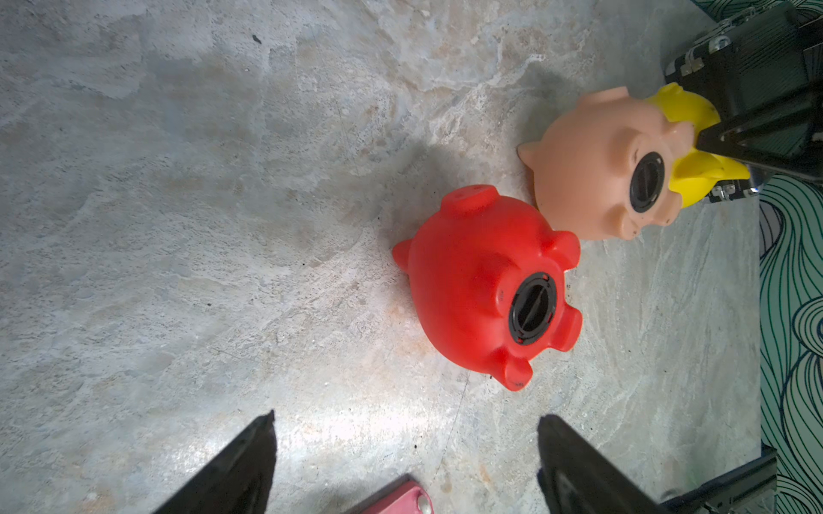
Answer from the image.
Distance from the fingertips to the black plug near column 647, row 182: 25.3 centimeters.
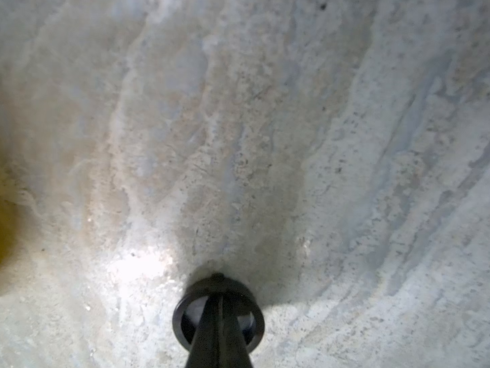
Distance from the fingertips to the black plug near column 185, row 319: 1.4 centimeters.
